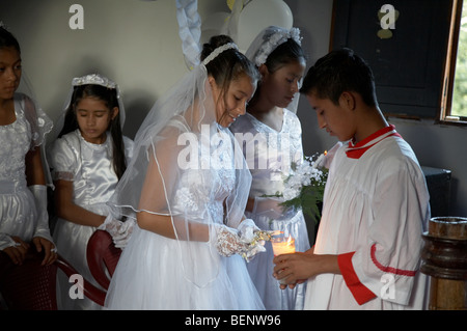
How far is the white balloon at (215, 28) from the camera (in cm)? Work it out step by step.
Opposite edges: (230, 13), (201, 43)
Physical size: about 28.9 cm
Apparent size = sqrt((230 - 201)^2 + (43 - 13)^2) = 42 px
Focal length: about 540 px
Distance from the camera = focal length * physical size / apparent size = 540 * 28.9 / 42 = 371.6 cm
